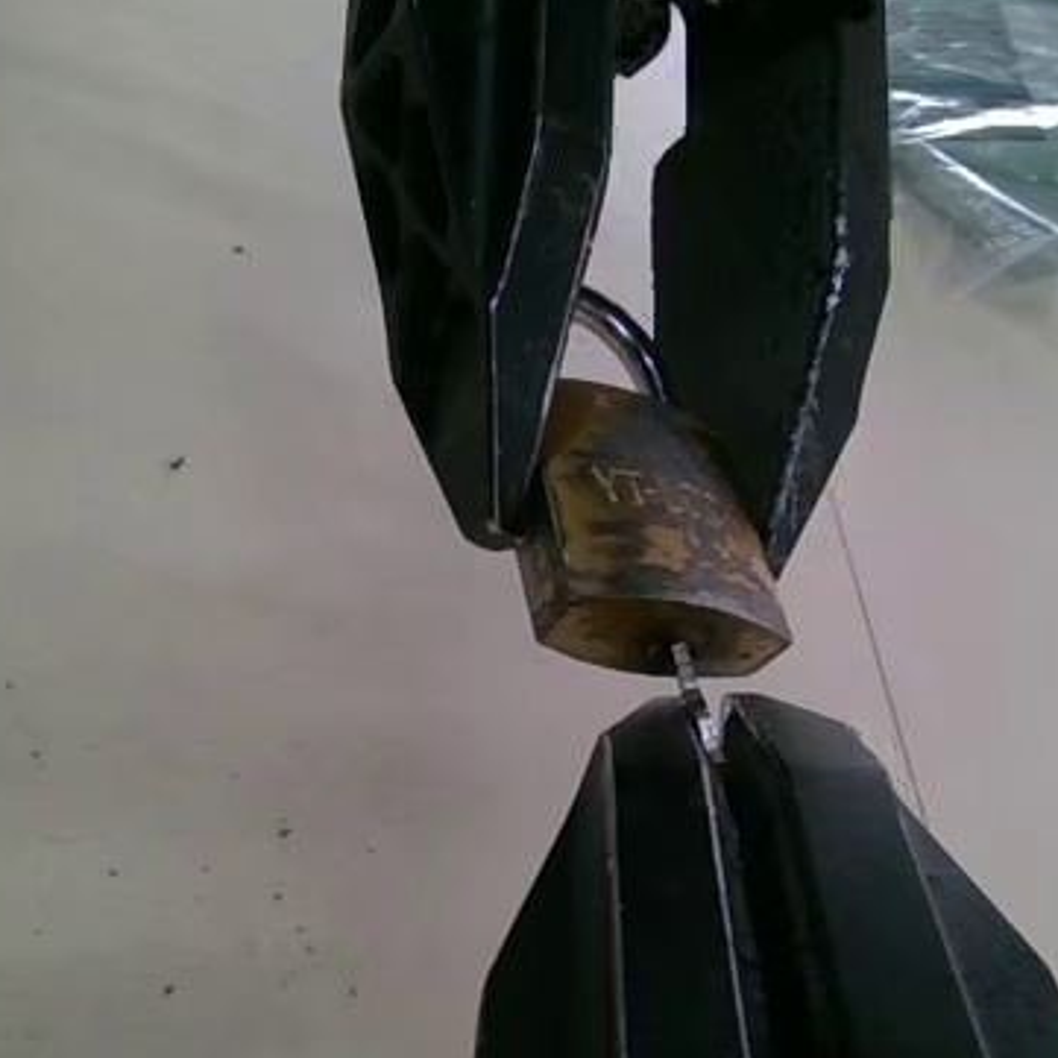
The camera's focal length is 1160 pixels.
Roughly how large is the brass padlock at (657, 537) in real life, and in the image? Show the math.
Real size: about 2.1 cm
Endpoints: (534, 511), (766, 561)
Apparent size = sqrt((766 - 534)^2 + (561 - 511)^2) = 237 px
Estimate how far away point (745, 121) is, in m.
0.113
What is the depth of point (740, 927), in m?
0.068
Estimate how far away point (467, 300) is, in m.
0.090
